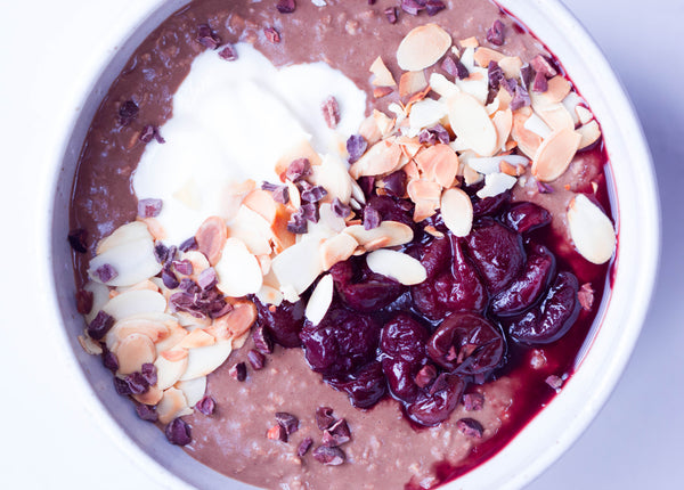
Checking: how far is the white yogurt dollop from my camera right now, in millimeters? About 228 mm
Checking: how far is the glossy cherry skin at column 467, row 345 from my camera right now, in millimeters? About 225 mm
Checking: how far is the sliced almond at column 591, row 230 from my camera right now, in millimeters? About 228 mm
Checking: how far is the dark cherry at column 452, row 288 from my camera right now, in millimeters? About 229 mm
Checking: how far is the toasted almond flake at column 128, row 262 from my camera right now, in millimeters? About 230 mm
